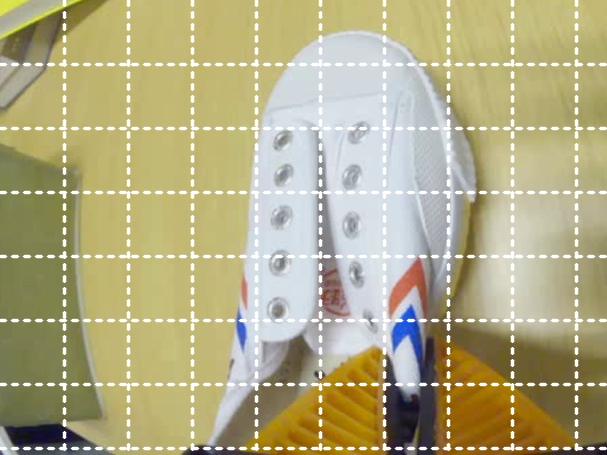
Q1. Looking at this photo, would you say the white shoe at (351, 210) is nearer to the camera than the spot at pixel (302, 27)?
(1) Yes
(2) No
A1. 1

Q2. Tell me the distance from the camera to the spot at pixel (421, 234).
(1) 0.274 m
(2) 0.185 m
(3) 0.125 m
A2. 3

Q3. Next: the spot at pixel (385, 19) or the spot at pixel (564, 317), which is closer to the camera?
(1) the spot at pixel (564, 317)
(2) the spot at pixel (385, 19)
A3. 1

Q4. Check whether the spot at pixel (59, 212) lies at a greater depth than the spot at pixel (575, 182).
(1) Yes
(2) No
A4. 1

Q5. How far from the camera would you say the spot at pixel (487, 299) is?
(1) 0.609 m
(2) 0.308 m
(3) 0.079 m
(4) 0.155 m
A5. 4

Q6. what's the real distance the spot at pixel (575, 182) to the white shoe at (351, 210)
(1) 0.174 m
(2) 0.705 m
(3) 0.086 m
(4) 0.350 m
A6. 3

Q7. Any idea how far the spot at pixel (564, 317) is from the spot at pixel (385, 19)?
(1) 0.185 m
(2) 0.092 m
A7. 1

